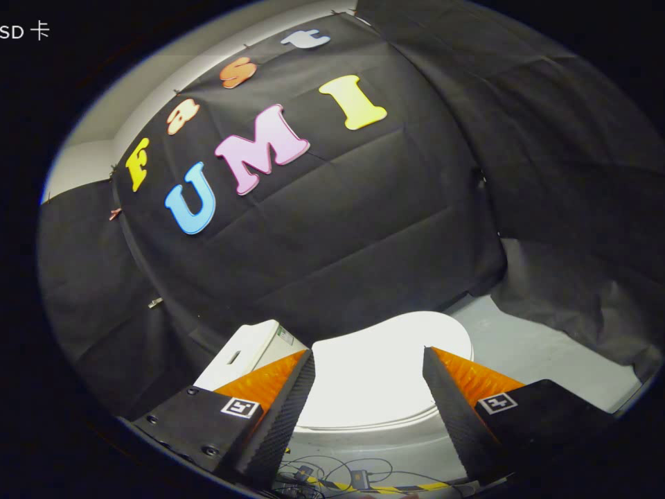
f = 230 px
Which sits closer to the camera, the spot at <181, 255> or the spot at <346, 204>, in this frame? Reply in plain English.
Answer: Should be the spot at <346, 204>.
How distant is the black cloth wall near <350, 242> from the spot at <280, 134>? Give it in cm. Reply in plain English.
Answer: 58.1 cm or so.
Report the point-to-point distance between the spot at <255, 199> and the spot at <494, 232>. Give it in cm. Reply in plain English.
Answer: approx 103.8 cm
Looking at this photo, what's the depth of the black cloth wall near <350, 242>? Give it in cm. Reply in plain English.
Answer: It's roughly 85.9 cm from the lens.
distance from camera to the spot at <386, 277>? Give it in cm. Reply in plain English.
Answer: The depth is 88.3 cm.
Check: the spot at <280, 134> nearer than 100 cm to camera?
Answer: Yes
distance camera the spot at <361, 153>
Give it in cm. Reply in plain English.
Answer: Approximately 76.4 cm.
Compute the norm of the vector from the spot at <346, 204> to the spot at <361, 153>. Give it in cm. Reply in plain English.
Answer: About 23.0 cm, straight-line.
